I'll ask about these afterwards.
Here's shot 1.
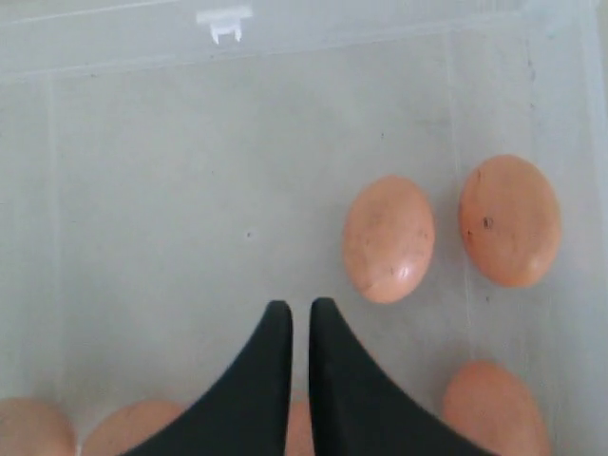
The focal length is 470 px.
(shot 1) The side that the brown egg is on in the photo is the right.
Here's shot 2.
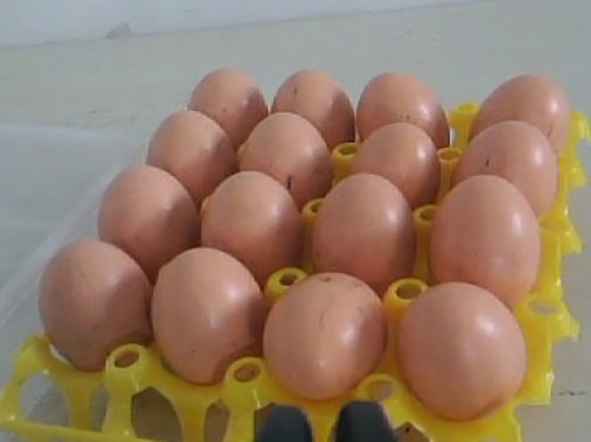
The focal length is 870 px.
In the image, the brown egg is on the right.
